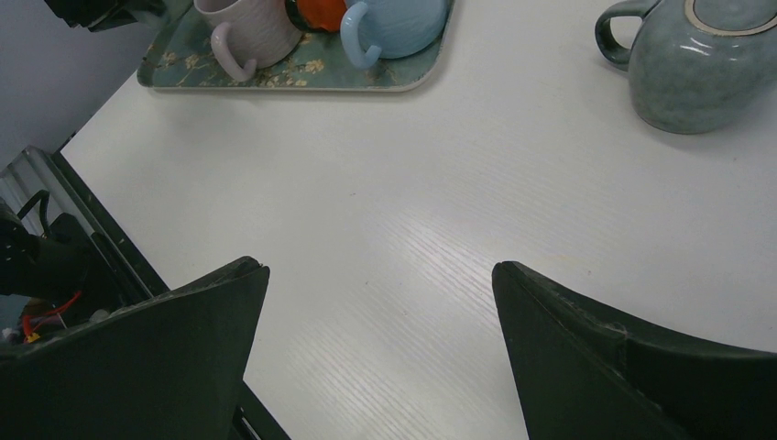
Q1. To crop this photo so the lilac ceramic mug at (255, 37) is cut out but the blue mug at (392, 27) stays in, which side should be trimmed: left or right?
A1. Left

Q2. If one person said the blue mug at (392, 27) is left of the lilac ceramic mug at (255, 37) and another said the lilac ceramic mug at (255, 37) is left of the blue mug at (392, 27), which claim would be wrong, the second claim or the first claim?
A2. The first claim

